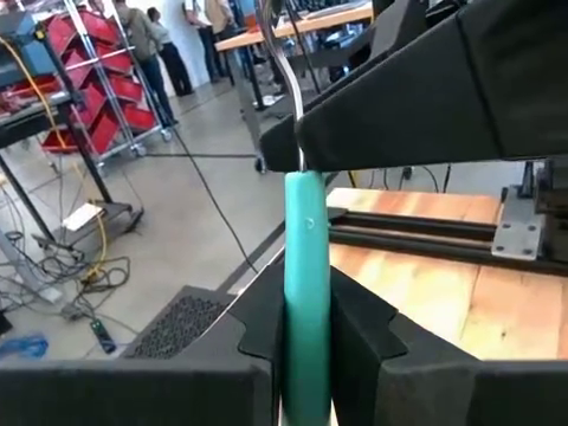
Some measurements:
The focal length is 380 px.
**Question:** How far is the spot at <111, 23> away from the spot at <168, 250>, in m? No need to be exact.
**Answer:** 2.90 meters

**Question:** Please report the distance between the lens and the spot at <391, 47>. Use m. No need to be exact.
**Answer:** 0.13 meters

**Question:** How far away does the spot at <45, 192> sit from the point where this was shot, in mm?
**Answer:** 3503 millimeters

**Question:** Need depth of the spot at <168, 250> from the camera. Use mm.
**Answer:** 2492 millimeters

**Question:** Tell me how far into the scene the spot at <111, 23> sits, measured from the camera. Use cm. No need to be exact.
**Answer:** 397 centimeters

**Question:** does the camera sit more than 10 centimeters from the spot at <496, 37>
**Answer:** no

